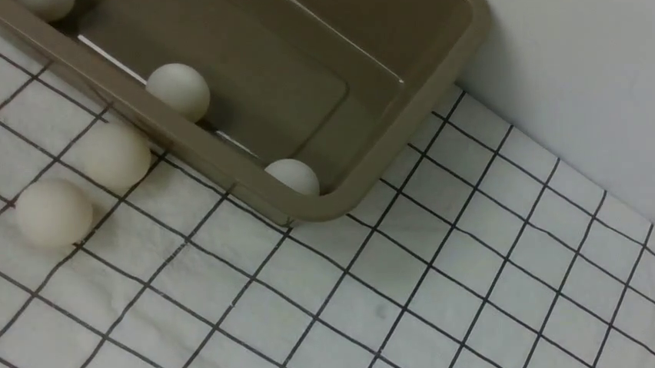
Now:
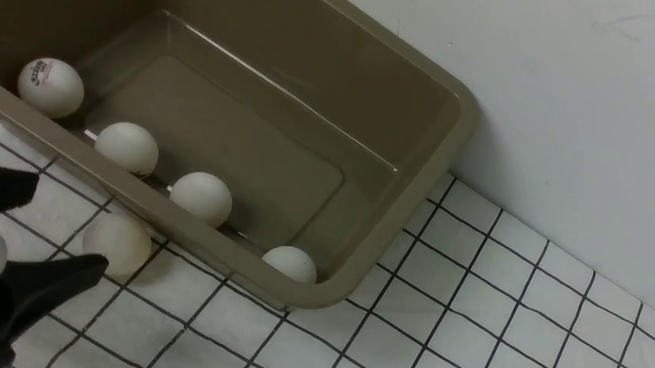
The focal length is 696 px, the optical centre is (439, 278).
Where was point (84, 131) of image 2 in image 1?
[78, 36]
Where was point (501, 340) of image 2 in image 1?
[508, 260]
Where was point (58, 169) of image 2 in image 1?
[51, 76]
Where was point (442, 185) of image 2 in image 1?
[450, 98]
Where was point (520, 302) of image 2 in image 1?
[527, 221]
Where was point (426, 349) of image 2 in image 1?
[431, 268]
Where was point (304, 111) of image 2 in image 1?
[305, 17]
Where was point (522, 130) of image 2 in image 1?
[534, 38]
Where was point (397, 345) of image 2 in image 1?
[402, 263]
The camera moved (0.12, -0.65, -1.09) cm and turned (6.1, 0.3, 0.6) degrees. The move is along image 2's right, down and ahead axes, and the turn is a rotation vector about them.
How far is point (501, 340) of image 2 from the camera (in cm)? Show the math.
Same point in image 1: (508, 260)
Lens distortion: small
Without the rotation = (508, 260) rotated by (-6.1, -0.3, -0.6) degrees = (505, 334)
Shift in y = 334 - 340 = -6 px, too small to triangulate
Depth by eye ≈ 54.9 cm
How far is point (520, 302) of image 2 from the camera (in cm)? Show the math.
Same point in image 1: (527, 221)
Lens distortion: small
Without the rotation = (527, 221) rotated by (-6.1, -0.3, -0.6) degrees = (523, 294)
Shift in y = 294 - 302 = -8 px, too small to triangulate
Depth by eye ≈ 57.2 cm
